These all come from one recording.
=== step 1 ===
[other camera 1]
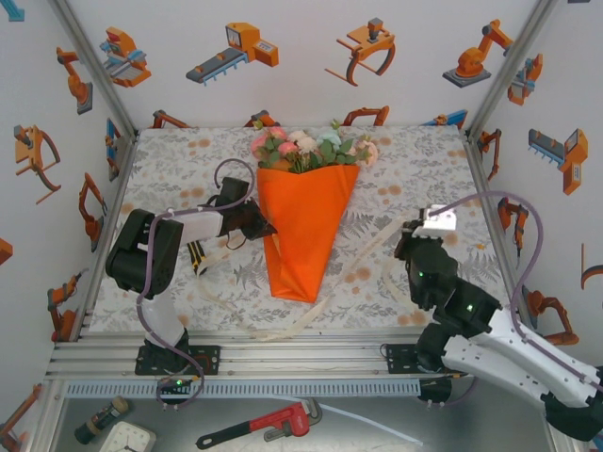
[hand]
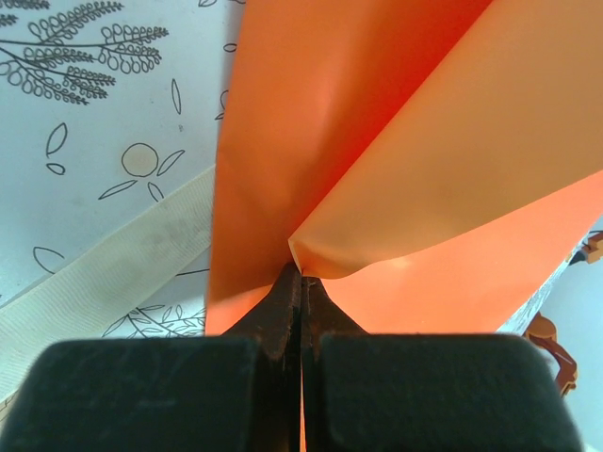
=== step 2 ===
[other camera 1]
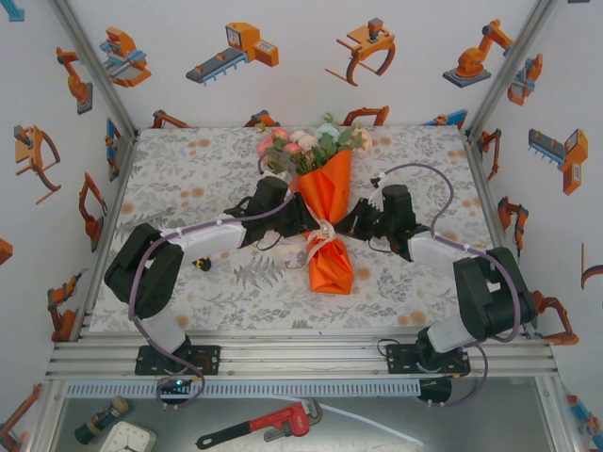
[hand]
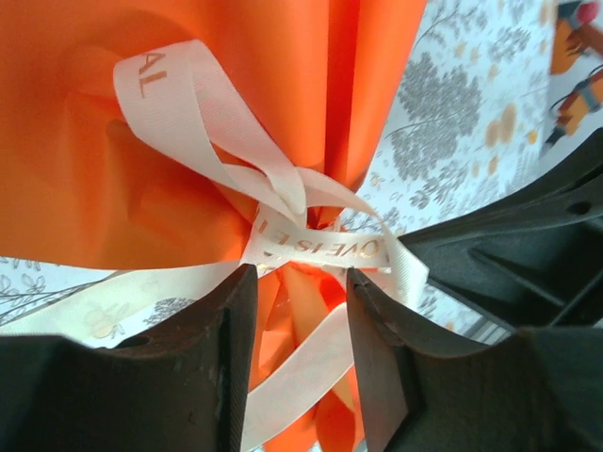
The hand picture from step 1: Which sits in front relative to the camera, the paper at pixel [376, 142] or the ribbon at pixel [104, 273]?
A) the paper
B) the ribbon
B
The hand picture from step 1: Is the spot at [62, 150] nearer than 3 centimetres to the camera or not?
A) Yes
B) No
B
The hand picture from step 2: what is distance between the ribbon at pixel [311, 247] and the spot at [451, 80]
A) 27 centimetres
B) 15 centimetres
A
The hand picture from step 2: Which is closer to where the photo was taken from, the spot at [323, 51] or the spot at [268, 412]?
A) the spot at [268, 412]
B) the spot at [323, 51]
B
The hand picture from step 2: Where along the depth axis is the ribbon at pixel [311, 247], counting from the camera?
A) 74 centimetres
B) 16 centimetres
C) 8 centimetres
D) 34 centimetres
B
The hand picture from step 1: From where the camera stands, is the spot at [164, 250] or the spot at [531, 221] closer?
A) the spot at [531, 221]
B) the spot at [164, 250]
B
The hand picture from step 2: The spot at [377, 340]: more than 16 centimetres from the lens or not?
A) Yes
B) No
B
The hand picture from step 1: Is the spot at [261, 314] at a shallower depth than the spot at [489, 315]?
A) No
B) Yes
B
